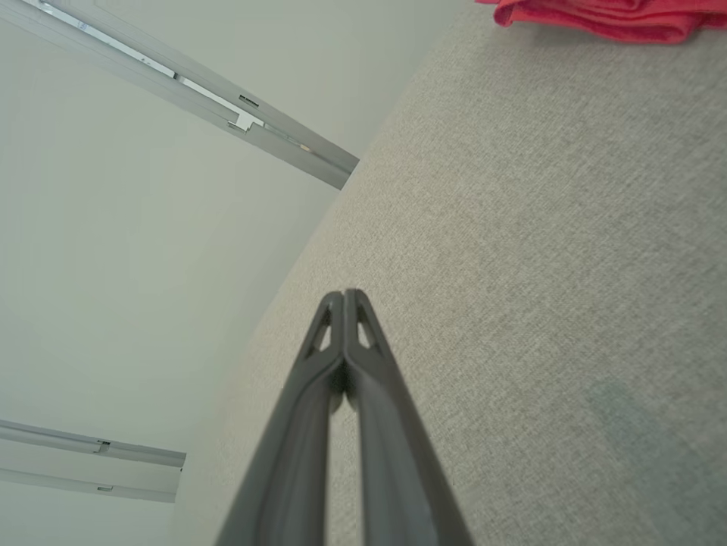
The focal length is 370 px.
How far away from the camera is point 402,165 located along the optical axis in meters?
0.32

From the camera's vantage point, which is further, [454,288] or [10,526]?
[10,526]

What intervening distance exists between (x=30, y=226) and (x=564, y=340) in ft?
2.70

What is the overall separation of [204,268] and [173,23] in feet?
1.39

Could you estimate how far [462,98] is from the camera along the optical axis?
279 mm

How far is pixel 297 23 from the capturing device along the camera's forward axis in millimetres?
590

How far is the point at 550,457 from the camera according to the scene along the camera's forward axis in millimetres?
147

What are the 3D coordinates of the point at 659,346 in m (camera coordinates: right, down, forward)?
(0.099, 0.025, 0.131)

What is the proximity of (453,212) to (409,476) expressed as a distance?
19.7cm

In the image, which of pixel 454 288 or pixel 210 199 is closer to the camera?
pixel 454 288

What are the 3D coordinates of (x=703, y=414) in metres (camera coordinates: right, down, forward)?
(0.102, 0.043, 0.117)

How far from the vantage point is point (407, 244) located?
264 mm

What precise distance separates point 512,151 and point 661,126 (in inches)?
2.80

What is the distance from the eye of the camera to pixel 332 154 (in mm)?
726

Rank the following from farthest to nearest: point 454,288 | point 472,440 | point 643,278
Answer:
point 454,288, point 472,440, point 643,278

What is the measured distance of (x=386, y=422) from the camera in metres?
0.07

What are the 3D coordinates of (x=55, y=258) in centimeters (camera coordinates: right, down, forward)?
(-58.0, -2.8, 65.0)

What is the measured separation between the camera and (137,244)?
2.227 ft

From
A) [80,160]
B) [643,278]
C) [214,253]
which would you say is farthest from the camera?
[214,253]

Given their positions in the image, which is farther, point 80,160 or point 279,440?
point 80,160

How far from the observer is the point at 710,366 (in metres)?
0.12

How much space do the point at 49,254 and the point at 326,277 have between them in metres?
0.62

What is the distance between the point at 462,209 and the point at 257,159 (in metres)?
0.54
